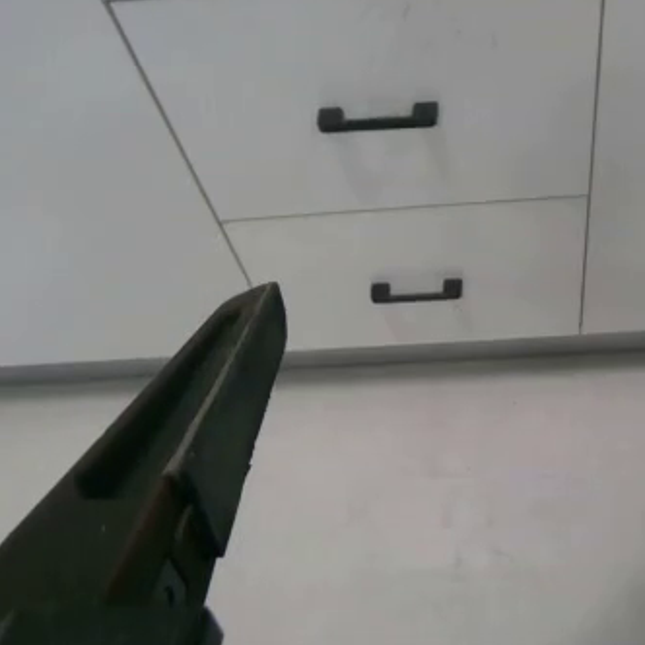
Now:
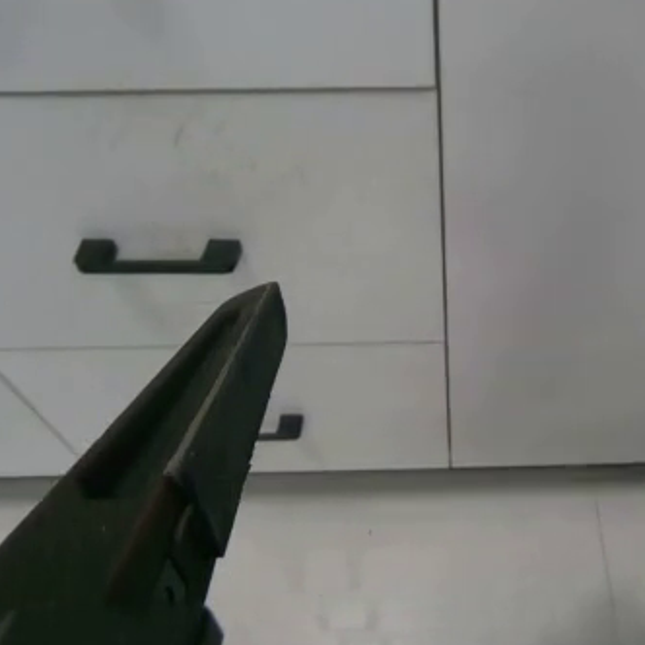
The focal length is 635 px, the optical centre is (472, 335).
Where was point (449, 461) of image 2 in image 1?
[580, 328]
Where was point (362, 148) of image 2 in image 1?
[539, 13]
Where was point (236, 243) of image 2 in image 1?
[434, 105]
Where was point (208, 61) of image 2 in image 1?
out of view
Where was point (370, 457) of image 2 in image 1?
[511, 325]
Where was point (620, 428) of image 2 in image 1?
out of view
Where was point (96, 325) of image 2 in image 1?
[315, 192]
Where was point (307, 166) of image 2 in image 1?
[497, 31]
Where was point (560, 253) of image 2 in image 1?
out of view
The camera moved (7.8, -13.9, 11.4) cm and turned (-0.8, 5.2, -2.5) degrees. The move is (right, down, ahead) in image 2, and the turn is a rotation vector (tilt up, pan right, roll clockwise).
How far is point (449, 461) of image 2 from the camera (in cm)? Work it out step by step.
Match in image 1: (580, 328)
Lens distortion: small
Corrected for the turn = (580, 328) rotated by (0.8, -5.2, 2.5) degrees = (522, 323)
Shift in y = 323 - 461 = -138 px
Pixels from centre = 323 - 335 = -12 px
Depth = (focal length × move down - pixels from centre × move ahead) / shift = (635 × (-13.9) - (-12) × 11.4) / (-138) = (-8826.5 - (-136.8)) / (-138) = -8689.7 / (-138) = 63.0 cm
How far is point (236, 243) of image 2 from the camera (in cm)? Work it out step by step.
Match in image 1: (434, 105)
Lens distortion: small
Corrected for the turn = (434, 105) rotated by (0.8, -5.2, 2.5) degrees = (386, 90)
Shift in y = 90 - 243 = -153 px
Pixels from centre = 90 - 335 = -245 px
Depth = (focal length × move down - pixels from centre × move ahead) / shift = (635 × (-13.9) - (-245) × 11.4) / (-153) = (-8826.5 - (-2793)) / (-153) = -6033.5 / (-153) = 39.4 cm
